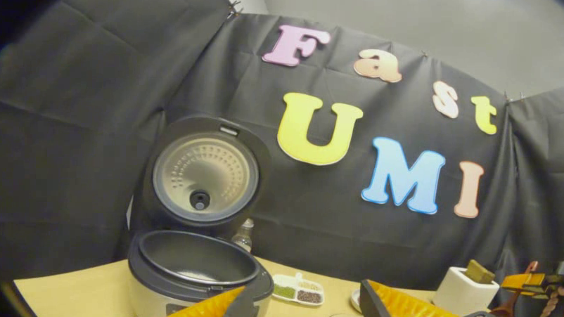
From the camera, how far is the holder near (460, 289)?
406mm
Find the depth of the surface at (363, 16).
1780mm
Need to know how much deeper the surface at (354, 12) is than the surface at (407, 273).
1019mm
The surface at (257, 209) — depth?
868mm
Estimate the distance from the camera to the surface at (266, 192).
881mm
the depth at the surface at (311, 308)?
475mm
